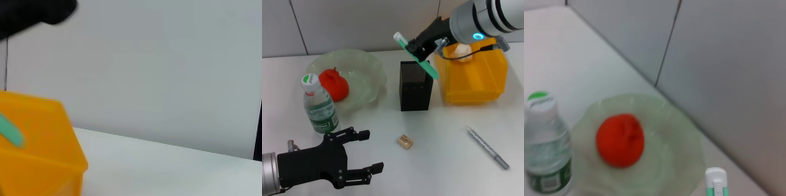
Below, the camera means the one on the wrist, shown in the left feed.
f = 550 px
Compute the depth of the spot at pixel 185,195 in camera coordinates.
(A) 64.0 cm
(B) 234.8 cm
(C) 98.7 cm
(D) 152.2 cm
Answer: (A) 64.0 cm
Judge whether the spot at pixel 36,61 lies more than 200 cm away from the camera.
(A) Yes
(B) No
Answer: (B) No
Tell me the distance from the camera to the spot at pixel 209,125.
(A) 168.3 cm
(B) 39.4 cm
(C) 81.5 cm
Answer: (C) 81.5 cm
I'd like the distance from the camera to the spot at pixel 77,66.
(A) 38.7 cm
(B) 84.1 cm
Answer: (B) 84.1 cm
